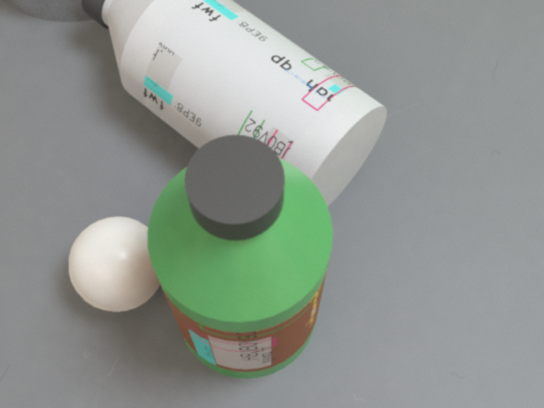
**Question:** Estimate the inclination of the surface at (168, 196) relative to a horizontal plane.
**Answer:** 54 deg

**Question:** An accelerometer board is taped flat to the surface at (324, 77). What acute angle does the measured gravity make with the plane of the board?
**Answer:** 61 deg

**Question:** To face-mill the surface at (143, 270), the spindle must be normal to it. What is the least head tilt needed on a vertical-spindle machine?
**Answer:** 51 deg

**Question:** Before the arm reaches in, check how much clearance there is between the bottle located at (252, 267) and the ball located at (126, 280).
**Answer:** 0.7 centimeters

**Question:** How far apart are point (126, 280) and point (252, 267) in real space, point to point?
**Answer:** 9.6 centimeters

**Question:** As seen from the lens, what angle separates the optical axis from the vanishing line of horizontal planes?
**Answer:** 65 deg

